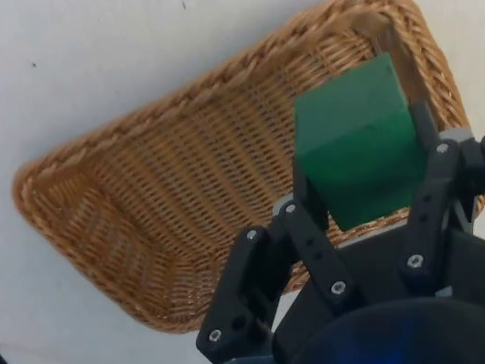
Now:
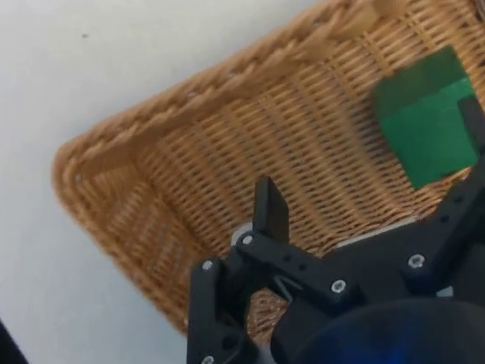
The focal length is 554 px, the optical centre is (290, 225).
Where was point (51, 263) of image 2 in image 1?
[9, 258]
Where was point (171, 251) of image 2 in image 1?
[121, 247]
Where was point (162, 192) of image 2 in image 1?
[110, 195]
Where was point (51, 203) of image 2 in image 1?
[7, 206]
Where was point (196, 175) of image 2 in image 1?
[140, 181]
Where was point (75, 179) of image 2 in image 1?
[32, 193]
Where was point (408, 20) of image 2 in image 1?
[317, 55]
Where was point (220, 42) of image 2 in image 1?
[156, 69]
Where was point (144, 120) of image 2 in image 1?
[92, 145]
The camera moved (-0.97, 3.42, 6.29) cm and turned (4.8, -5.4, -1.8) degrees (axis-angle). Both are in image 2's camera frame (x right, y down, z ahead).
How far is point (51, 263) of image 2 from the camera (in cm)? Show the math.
In image 1: (9, 258)
Lens distortion: small
Without the rotation = (9, 258) rotated by (-4.8, 5.4, 1.8) degrees = (68, 295)
Disparity in y = 295 - 263 = 32 px
Pixels from centre = 295 - 225 = 70 px
Depth = (focal length × move down - pixels from centre × move ahead) / disparity = (554 × 3.42 - 70 × 6.29) / 32 = (1894.68 - 440.3) / 32 = 1454.38 / 32 = 45.4 cm
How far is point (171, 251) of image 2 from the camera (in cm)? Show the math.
In image 1: (121, 247)
Lens distortion: small
Without the rotation = (121, 247) rotated by (-4.8, 5.4, 1.8) degrees = (174, 288)
Disparity in y = 288 - 251 = 37 px
Pixels from centre = 288 - 225 = 63 px
Depth = (focal length × move down - pixels from centre × move ahead) / disparity = (554 × 3.42 - 63 × 6.29) / 37 = (1894.68 - 396.27) / 37 = 1498.41 / 37 = 40.5 cm
